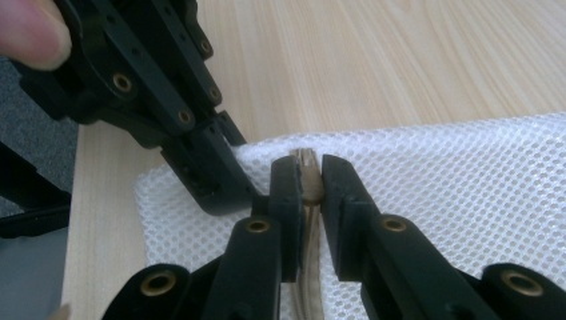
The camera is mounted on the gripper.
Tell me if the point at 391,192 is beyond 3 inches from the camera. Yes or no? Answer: yes
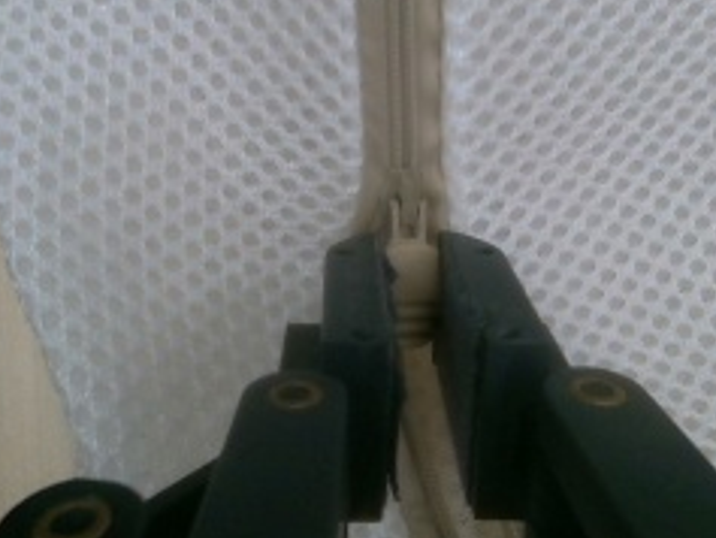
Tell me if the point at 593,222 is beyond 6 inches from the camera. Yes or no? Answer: no
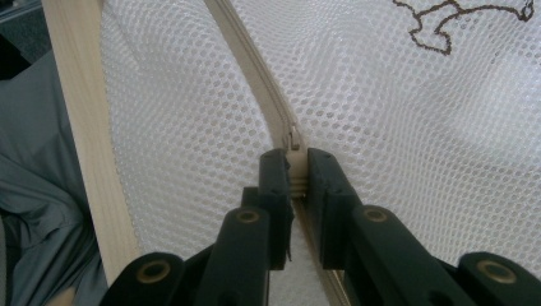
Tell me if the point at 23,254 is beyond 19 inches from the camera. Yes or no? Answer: no
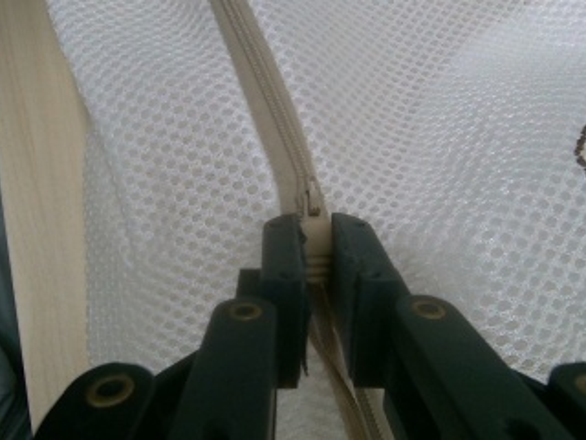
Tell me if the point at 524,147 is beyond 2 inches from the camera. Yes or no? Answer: yes
